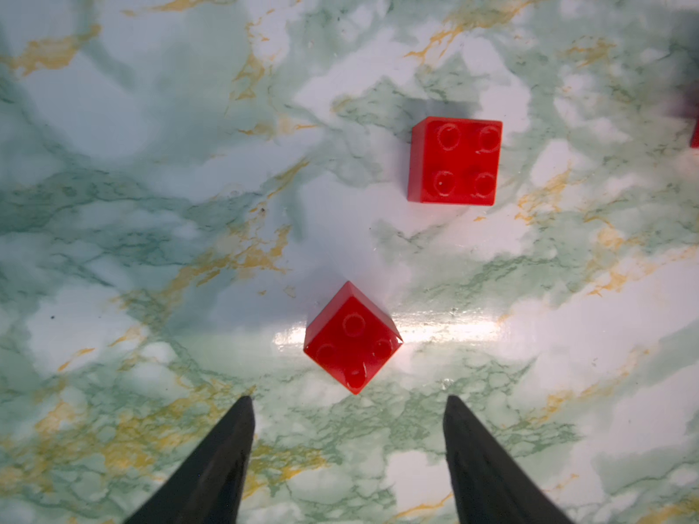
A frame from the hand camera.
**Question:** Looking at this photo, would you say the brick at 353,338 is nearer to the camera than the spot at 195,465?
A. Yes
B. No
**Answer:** B.

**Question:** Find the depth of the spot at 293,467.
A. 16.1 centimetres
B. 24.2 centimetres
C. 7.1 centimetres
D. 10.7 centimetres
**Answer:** A.

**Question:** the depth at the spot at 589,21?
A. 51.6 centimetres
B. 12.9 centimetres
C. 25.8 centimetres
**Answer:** B.

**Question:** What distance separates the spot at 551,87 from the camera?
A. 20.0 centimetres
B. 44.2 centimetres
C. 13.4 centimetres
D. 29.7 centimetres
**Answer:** C.

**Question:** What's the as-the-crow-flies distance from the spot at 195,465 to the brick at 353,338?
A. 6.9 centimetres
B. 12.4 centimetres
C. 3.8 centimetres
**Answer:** A.

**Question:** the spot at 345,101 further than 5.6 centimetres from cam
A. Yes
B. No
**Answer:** A.

